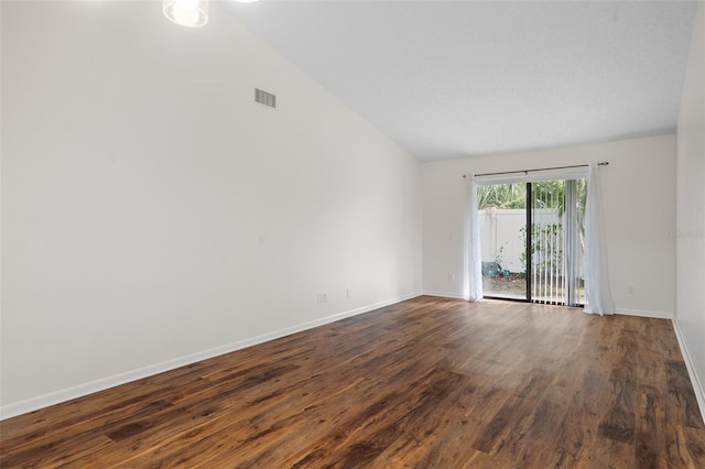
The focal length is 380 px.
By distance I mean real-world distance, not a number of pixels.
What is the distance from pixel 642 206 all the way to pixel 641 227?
0.29 meters

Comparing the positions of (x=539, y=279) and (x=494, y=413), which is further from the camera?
(x=539, y=279)

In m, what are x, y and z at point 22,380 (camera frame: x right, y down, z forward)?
(-2.13, 0.94, 2.46)

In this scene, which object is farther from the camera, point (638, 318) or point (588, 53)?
point (638, 318)

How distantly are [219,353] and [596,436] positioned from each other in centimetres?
303

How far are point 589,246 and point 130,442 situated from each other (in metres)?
5.87

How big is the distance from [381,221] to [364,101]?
1.88 metres

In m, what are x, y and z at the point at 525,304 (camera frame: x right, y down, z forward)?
(2.82, 1.14, 6.19)

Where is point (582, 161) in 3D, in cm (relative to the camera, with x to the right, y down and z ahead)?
(346, -110, 573)

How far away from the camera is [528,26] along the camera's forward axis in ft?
10.9

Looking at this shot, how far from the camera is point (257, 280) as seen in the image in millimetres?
4039

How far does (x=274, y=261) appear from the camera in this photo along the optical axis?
424 centimetres

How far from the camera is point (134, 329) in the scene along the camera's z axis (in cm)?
304

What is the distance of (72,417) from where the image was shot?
7.81 feet

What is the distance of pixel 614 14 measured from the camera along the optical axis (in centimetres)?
306

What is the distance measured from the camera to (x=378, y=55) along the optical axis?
413 centimetres

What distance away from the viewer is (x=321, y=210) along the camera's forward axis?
4.91 m

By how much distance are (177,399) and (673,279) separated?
6.06m

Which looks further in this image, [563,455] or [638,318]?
[638,318]

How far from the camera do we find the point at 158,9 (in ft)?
10.4

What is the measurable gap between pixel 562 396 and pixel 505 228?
14.5 ft

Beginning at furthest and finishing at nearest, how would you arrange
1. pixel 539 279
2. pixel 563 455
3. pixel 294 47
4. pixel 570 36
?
1. pixel 539 279
2. pixel 294 47
3. pixel 570 36
4. pixel 563 455

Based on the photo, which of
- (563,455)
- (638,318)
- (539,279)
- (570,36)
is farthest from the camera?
(539,279)
